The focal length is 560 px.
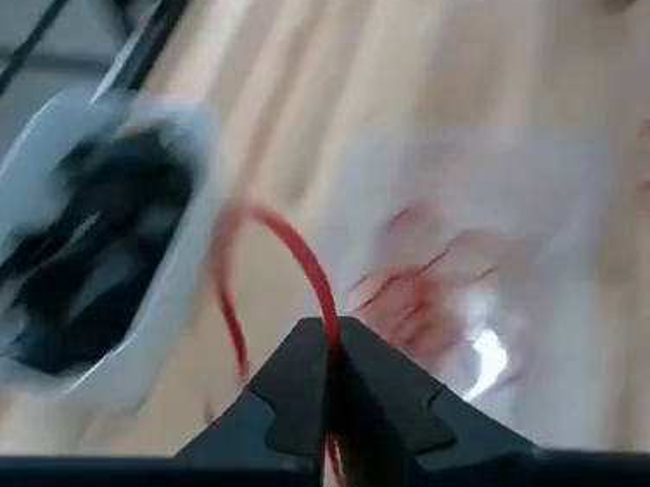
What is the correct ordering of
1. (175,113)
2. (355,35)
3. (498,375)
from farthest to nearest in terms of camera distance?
(355,35)
(175,113)
(498,375)

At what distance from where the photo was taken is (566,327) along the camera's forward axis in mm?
341

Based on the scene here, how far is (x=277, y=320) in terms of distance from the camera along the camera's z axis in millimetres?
369

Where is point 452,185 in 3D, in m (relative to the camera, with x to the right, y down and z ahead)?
(0.088, -0.041, 0.401)

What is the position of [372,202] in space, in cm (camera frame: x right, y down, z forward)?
(3.3, -2.9, 40.3)

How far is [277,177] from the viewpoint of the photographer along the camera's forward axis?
427mm

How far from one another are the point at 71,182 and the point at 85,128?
0.052 m

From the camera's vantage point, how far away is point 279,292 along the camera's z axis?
1.241 feet

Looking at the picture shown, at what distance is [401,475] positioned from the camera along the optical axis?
0.064 metres

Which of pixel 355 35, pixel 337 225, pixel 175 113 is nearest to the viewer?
pixel 175 113

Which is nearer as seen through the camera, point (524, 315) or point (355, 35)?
point (524, 315)

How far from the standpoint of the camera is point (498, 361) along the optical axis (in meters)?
0.336

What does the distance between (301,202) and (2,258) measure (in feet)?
0.693

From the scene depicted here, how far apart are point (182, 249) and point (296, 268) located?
0.268 ft

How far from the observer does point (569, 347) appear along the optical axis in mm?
334

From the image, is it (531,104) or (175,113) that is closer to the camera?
(175,113)

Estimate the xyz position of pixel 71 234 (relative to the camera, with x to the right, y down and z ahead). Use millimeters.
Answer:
(-167, -6, 355)

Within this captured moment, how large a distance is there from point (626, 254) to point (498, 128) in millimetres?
124

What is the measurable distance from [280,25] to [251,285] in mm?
263

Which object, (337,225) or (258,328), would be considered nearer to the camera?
(258,328)

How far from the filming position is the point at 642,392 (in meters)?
0.318

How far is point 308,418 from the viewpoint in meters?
0.066

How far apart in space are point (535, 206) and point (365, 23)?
8.98 inches
